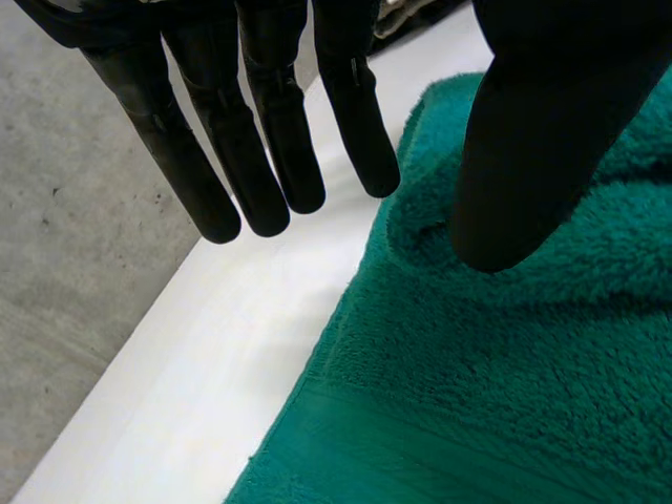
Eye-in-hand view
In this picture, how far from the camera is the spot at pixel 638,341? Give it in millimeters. In this image, the depth of the spot at pixel 638,341 is roughly 109 mm.
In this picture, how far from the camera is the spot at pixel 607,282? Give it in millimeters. In this image, the depth of the spot at pixel 607,282 is roughly 114 mm.
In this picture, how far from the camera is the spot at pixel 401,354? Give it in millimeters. In this image, the depth of the spot at pixel 401,354 is roughly 161 mm.
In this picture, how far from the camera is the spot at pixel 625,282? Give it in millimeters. In this image, the depth of the spot at pixel 625,282 is roughly 111 mm.
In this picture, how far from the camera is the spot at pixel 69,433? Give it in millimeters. In this image, the depth of the spot at pixel 69,433 is roughly 424 mm.
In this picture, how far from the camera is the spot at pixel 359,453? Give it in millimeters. In this image, the depth of the spot at pixel 359,453 is roughly 147 mm.
